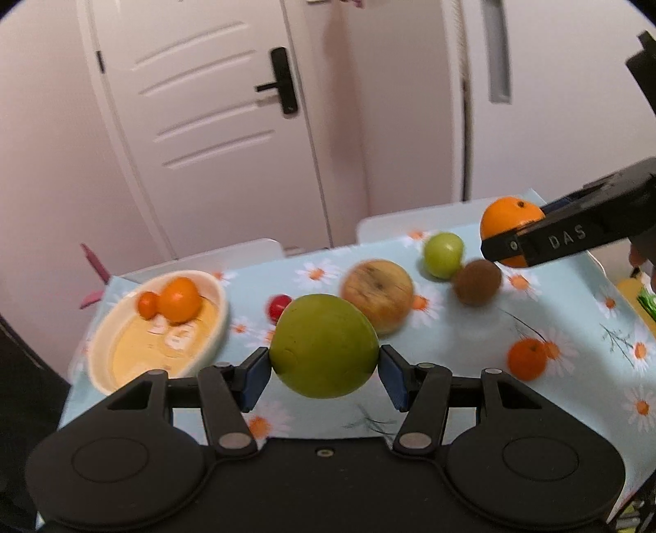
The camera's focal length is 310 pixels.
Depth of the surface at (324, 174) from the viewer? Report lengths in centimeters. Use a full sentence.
The z-distance from the camera to the surface at (324, 174) is 123.9 cm.
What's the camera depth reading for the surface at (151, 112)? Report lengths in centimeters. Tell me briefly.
The surface at (151, 112) sits 95.8 cm from the camera.
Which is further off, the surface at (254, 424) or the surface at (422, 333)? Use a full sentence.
Comparing how far the surface at (254, 424) and the surface at (422, 333) are from the camera, the farther is the surface at (422, 333).
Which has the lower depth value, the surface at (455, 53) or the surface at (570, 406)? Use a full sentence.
In the comparison between the surface at (455, 53) and the surface at (570, 406), the closer to the camera is the surface at (570, 406).
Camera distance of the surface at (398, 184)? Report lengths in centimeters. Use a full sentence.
The picture puts the surface at (398, 184) at a depth of 79.5 cm.
